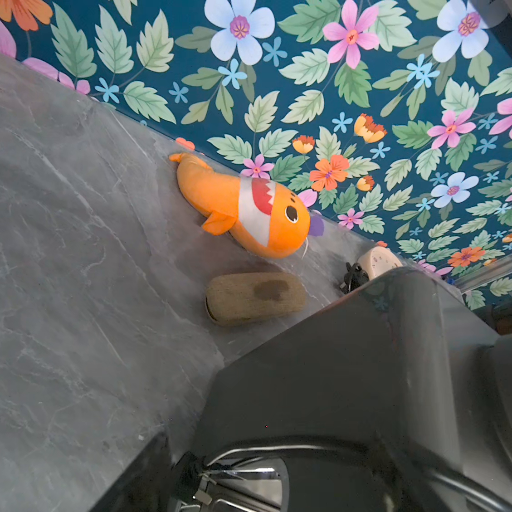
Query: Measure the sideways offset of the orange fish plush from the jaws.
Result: Left by 32 millimeters.
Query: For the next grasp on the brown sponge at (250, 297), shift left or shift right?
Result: Left.
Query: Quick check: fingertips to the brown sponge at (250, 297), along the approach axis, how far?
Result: Approximately 279 millimeters.
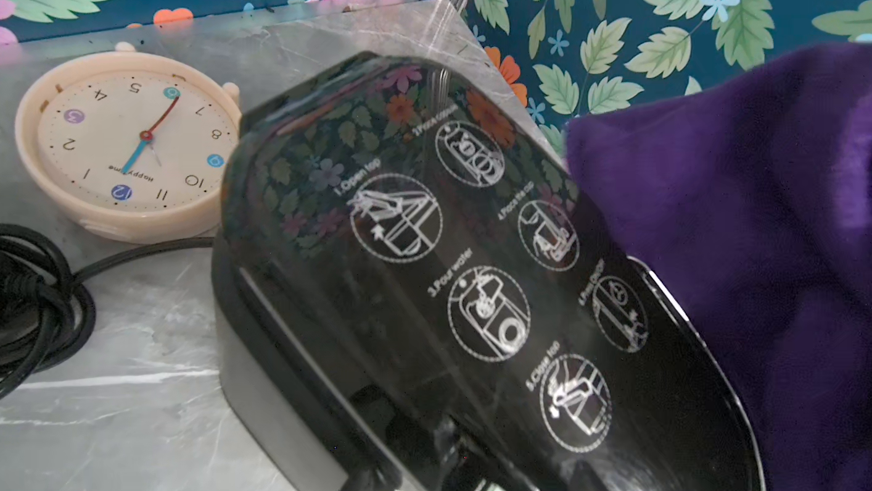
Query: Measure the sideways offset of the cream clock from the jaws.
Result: Left by 239 millimeters.
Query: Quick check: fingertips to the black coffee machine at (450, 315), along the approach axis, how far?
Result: Approximately 24 millimeters.
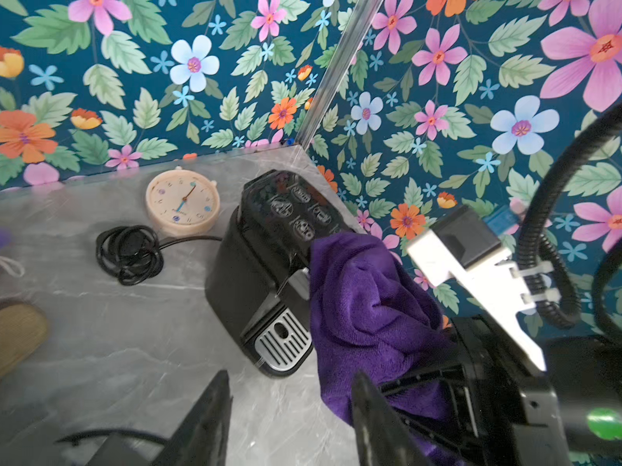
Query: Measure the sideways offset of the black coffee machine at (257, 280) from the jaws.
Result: Left by 43 millimeters.
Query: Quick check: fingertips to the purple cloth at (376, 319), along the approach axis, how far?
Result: Approximately 76 millimeters.
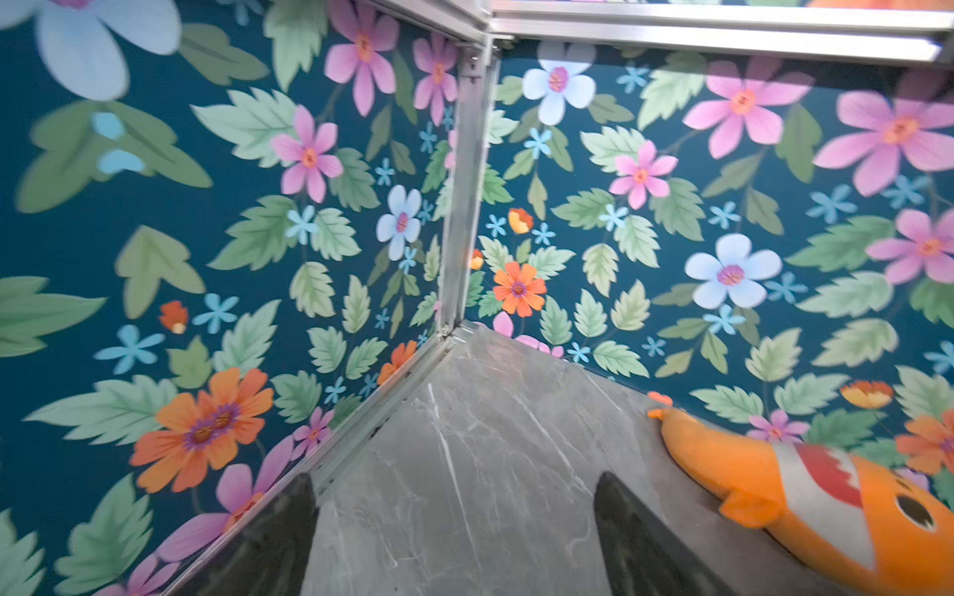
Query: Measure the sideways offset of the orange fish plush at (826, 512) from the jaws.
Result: Right by 300 millimeters.
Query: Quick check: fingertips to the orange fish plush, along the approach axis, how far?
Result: Approximately 107 millimeters.
